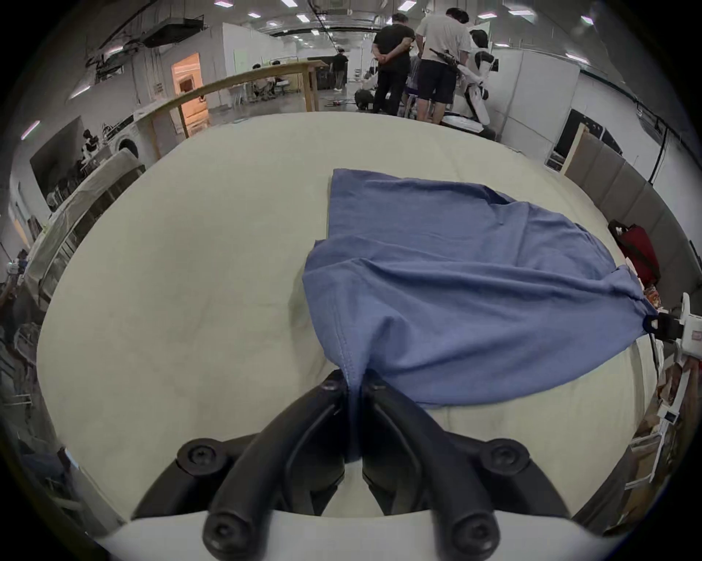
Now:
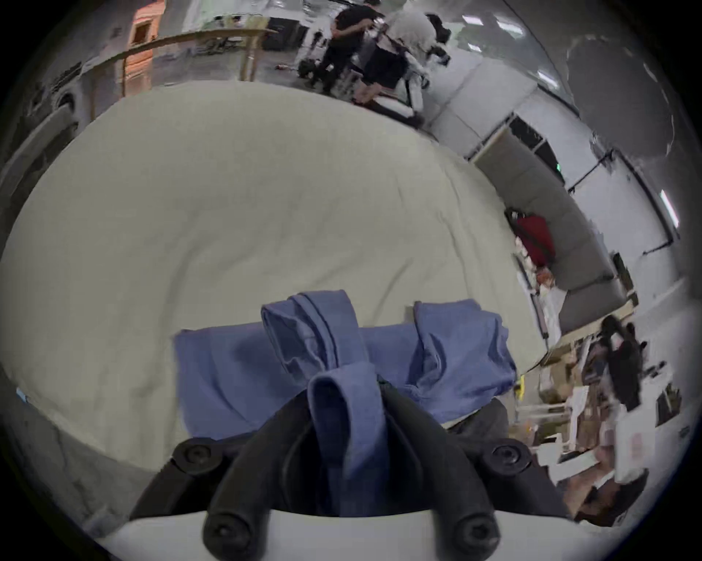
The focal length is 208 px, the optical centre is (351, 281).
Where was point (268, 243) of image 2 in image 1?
[483, 322]
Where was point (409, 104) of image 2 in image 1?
[476, 119]
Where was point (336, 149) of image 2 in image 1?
[475, 179]
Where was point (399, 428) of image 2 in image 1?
on the gripper
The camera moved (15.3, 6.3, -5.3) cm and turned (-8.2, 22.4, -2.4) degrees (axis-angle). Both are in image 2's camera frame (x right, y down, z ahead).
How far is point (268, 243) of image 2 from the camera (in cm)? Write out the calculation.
Match in image 1: (483, 322)
Lens distortion: too large to triangulate
Depth by eye ≈ 25.2 cm
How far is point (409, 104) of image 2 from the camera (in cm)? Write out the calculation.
Match in image 1: (476, 119)
Lens distortion: too large to triangulate
Depth by eye ≈ 182.4 cm
